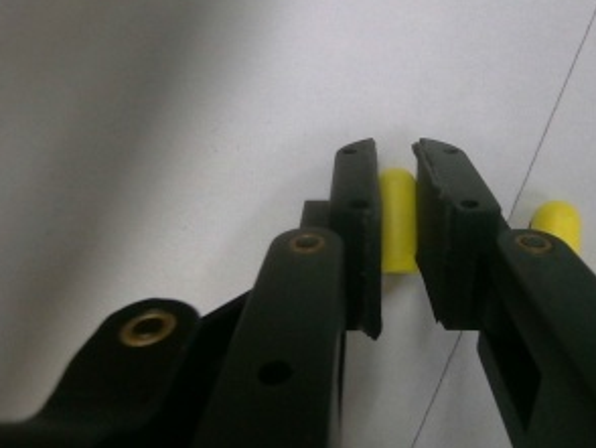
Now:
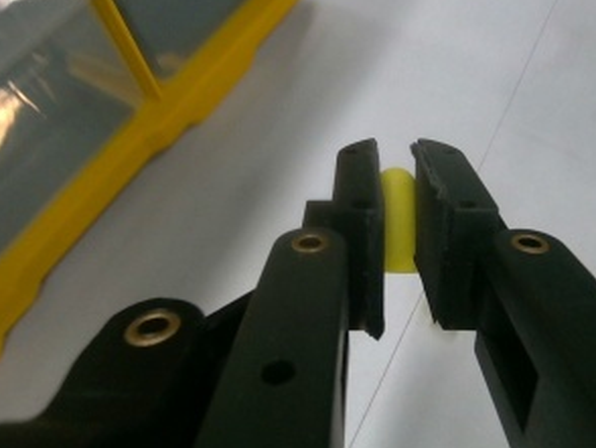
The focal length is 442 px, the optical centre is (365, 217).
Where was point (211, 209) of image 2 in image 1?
[80, 99]
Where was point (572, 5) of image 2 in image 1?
out of view
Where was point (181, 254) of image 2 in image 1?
[30, 194]
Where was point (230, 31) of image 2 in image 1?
out of view
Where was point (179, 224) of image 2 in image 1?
[19, 132]
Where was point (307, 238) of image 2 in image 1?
on the gripper
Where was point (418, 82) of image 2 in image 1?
out of view
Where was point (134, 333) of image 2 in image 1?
on the gripper
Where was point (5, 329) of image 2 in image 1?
out of view
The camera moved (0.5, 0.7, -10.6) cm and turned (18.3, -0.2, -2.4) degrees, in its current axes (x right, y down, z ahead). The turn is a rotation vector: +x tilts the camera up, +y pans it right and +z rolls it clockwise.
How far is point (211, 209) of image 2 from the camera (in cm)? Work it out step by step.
In image 1: (80, 99)
Lens distortion: small
Corrected for the turn = (80, 99) rotated by (-18.3, 0.2, 2.4) degrees = (94, 232)
Parallax in x = 94 - 211 = -117 px
Pixels from centre = 94 - 365 = -271 px
Depth = (focal length * move right - pixels from centre * move ahead) / parallax = (442 * 0.5 - (-271) * (-10.6)) / (-117) = (221 - 2872.6) / (-117) = -2651.6 / (-117) = 22.7 cm
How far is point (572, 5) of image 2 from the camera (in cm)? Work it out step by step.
In image 1: out of view, so can't triangulate
Estimated depth ≈ 30.9 cm
